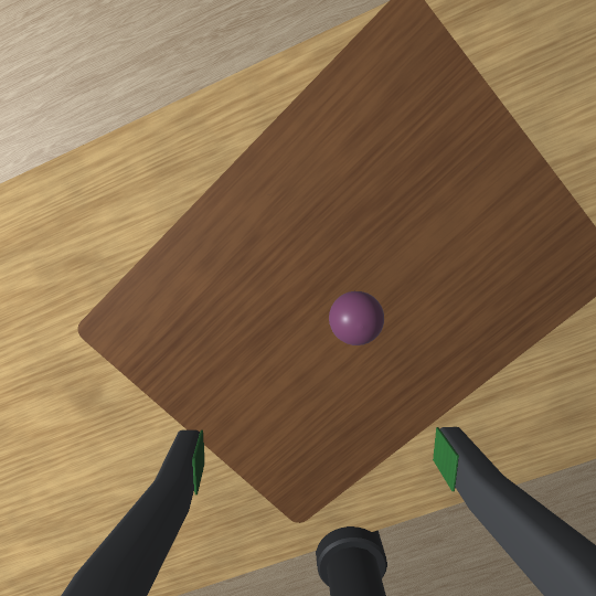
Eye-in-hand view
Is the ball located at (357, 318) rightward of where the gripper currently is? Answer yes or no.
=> yes
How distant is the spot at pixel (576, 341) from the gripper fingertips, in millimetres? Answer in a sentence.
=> Distance from the claw tips to the spot at pixel (576, 341) is estimated at 449mm.
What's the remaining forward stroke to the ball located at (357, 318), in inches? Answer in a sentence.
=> The approach depth from the fingertips to the ball located at (357, 318) is about 9.7in.
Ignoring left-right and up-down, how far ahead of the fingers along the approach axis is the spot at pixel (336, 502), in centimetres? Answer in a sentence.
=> The along-axis distance from the fingertips to the spot at pixel (336, 502) works out to 30.5cm.
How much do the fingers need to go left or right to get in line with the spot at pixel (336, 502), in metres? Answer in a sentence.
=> The side-to-side move that centers the gripper on the spot at pixel (336, 502) is 0.066m right.
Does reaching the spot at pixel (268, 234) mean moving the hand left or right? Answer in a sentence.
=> With respect to the fingers, the spot at pixel (268, 234) is located on the left.
